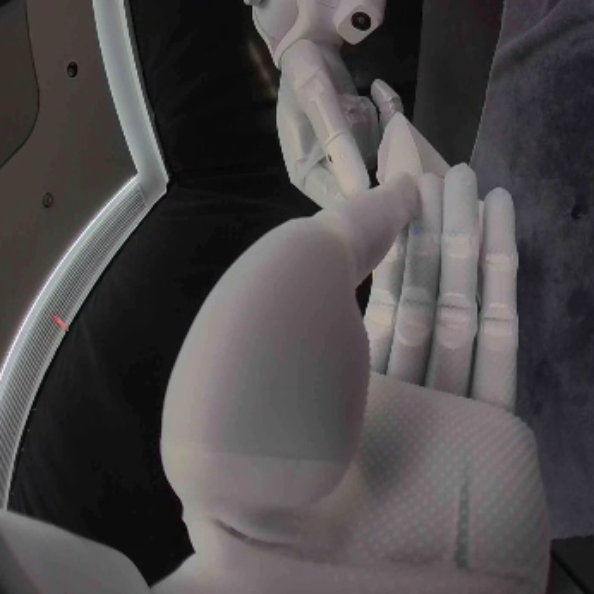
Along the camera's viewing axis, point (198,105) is 113.9cm out.
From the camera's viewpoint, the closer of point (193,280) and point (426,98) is point (426,98).
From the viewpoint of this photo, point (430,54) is 32.8cm away.
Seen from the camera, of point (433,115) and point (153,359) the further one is point (153,359).
